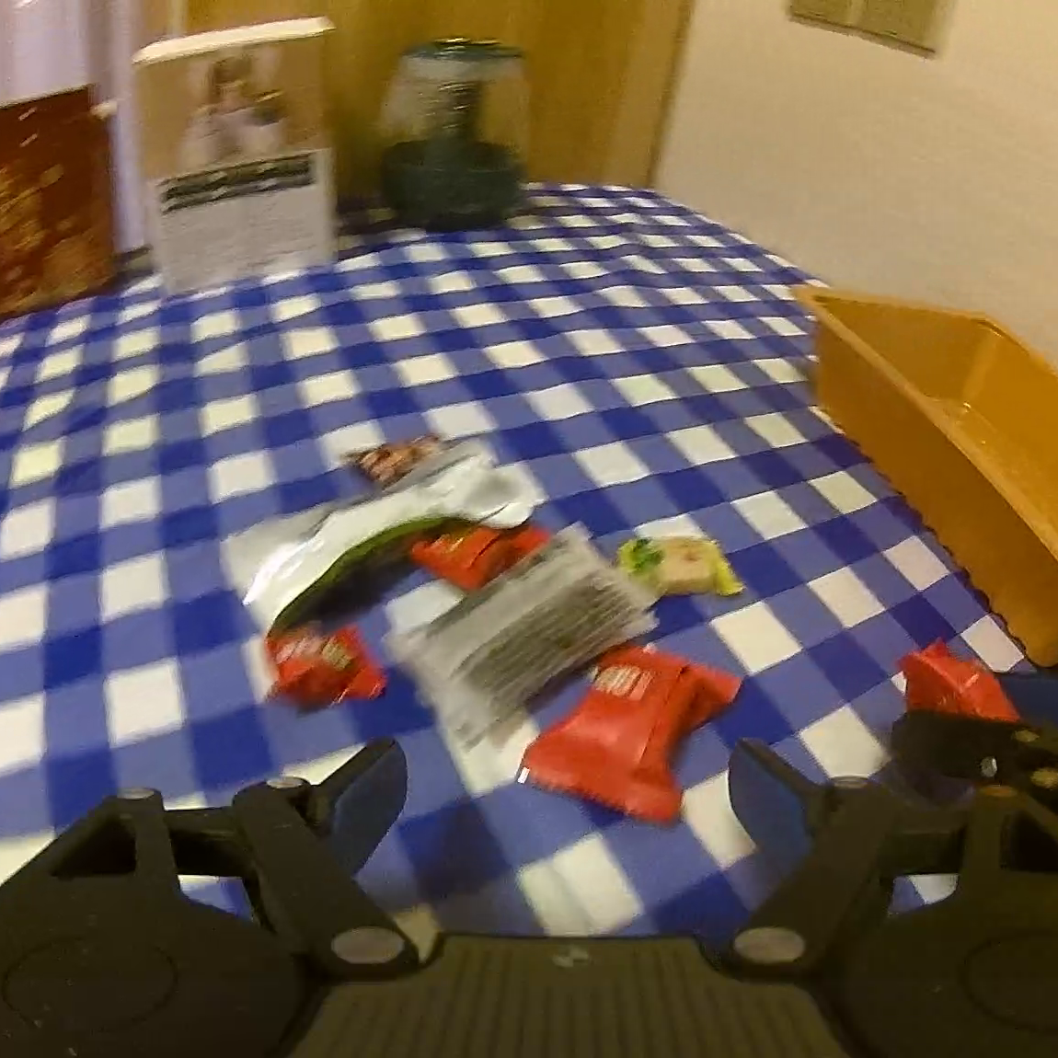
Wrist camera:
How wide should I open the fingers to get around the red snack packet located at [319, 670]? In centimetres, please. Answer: about 2.3 centimetres
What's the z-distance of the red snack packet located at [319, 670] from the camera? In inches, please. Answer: about 8.2 inches
